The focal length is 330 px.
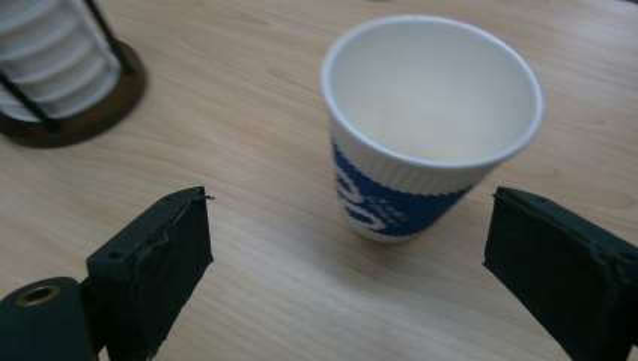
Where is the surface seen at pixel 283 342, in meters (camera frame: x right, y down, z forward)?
(-0.016, 0.077, 0.155)

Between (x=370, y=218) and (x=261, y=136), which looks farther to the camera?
(x=261, y=136)

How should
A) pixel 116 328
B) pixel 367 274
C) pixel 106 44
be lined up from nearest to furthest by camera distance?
1. pixel 116 328
2. pixel 367 274
3. pixel 106 44

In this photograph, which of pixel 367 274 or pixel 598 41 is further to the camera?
pixel 598 41

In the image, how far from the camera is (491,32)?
0.288 meters

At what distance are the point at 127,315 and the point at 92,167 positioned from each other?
0.187 meters

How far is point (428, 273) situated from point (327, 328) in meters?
0.060

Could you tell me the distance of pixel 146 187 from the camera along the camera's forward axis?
20.1 centimetres

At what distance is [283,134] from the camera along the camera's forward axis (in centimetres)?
22.4

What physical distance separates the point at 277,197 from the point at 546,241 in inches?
5.73

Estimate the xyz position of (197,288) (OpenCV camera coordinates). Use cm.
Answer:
(-6.2, 5.6, 16.9)

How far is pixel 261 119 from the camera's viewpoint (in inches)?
9.09

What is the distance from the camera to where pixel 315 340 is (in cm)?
15.6

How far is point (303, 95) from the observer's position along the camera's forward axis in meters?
0.244

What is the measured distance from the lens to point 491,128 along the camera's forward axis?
13.9 cm

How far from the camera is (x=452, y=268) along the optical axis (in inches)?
6.86

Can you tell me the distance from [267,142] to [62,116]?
0.134 m
